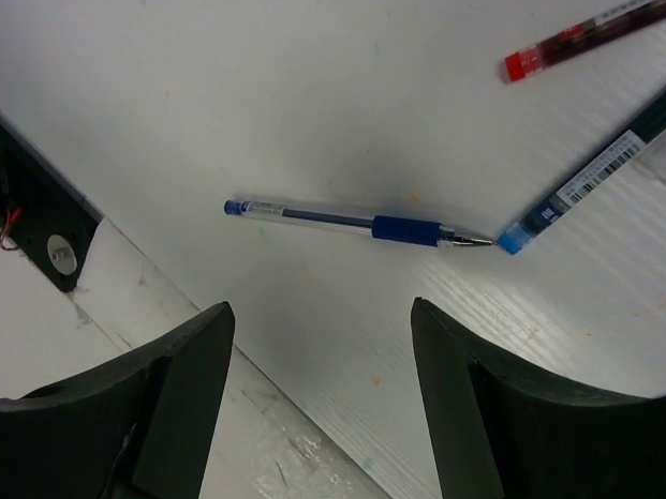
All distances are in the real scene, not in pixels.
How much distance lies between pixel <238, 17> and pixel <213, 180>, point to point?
About 8.0 cm, straight-line.

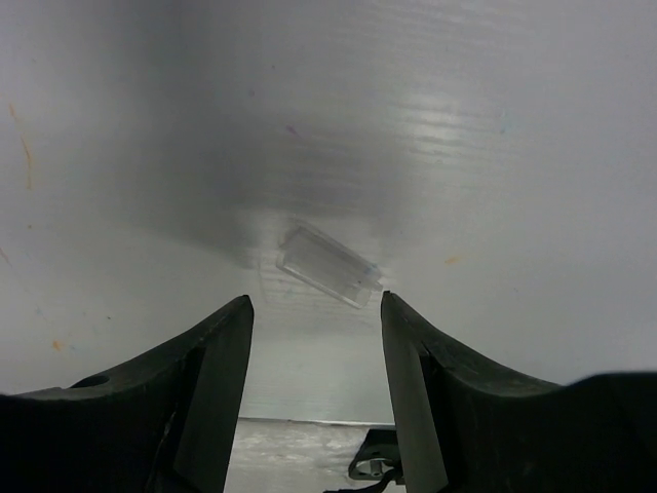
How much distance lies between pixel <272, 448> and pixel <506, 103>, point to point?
About 27.6 cm, straight-line.

